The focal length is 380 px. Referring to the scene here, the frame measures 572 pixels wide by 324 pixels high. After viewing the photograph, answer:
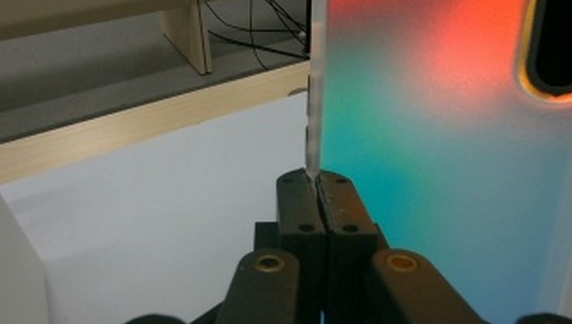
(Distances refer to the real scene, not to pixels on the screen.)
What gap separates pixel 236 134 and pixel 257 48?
5.658ft

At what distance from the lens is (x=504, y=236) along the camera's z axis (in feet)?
0.46

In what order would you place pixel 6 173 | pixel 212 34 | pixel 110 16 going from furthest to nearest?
1. pixel 212 34
2. pixel 110 16
3. pixel 6 173

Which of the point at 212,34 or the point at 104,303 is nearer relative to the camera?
the point at 104,303

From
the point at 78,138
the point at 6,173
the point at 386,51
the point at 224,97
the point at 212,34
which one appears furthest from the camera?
the point at 212,34

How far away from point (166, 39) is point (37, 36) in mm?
742

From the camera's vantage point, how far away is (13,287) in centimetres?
19.6

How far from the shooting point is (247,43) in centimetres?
208.8

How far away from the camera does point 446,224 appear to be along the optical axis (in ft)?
0.45

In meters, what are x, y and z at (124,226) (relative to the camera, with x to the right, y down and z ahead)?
(-0.132, 0.052, 0.306)

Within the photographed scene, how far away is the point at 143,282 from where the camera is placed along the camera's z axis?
0.27m

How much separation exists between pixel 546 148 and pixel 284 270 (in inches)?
4.56

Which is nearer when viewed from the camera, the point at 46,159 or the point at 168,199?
the point at 168,199

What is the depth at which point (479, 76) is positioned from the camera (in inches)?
4.89

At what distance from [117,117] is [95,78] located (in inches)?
63.28

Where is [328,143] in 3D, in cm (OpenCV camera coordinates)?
(1.3, -0.6, 12.2)

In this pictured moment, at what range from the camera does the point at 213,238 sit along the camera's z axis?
0.30m

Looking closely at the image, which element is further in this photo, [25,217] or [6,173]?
[6,173]

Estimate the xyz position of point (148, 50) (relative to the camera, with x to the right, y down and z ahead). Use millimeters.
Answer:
(-751, -610, 2093)

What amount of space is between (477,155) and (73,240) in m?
0.29

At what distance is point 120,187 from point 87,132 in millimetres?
137

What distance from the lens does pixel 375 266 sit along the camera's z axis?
69 millimetres

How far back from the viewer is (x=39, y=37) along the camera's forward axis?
217.0 centimetres
